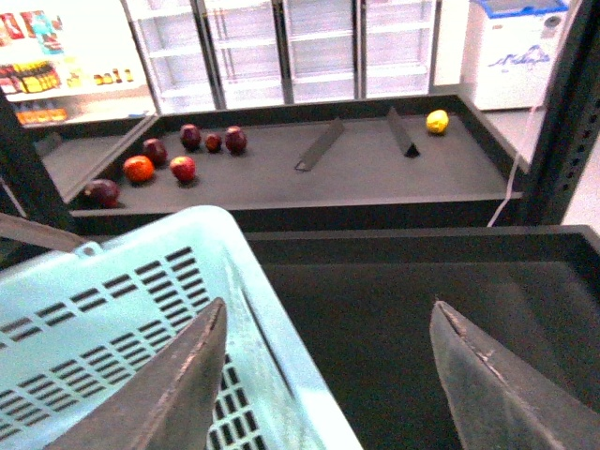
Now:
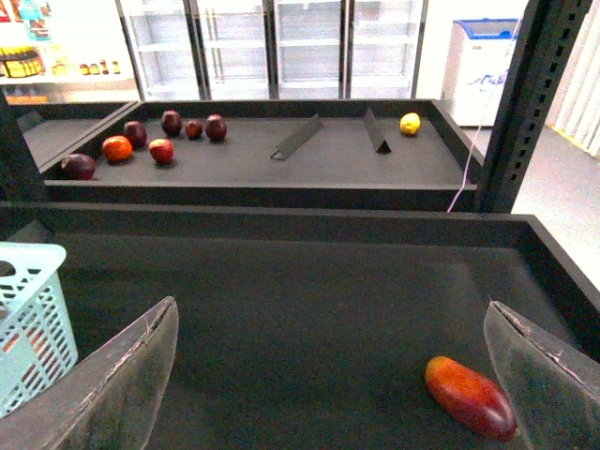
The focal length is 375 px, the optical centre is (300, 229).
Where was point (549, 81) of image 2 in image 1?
out of view
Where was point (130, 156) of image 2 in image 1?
[152, 175]
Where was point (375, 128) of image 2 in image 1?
[400, 129]
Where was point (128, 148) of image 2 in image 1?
[150, 168]
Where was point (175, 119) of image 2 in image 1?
[194, 133]
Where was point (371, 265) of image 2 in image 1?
[413, 289]
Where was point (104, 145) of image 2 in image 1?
[126, 167]
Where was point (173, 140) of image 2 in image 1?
[193, 154]
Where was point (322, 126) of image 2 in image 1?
[345, 128]
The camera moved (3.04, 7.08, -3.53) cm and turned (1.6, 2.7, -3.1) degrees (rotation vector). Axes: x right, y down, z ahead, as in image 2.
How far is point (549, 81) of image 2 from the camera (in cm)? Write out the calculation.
In image 1: out of view, so can't triangulate
Depth by eye ≈ 62.8 cm
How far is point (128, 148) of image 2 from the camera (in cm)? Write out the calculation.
In image 1: (150, 168)
Lens distortion: small
With the camera's turn undone = (150, 168) rotated by (-1.6, -2.7, 3.1) degrees = (133, 169)
Parallax in y = 169 - 148 = 21 px
Pixels from centre = 169 - 229 = -60 px
Depth = (focal length × move down - pixels from centre × move ahead) / parallax = (375 × 7.08 - (-60) × (-3.53)) / 21 = (2655 - 211.8) / 21 = 2443.2 / 21 = 116.3 cm
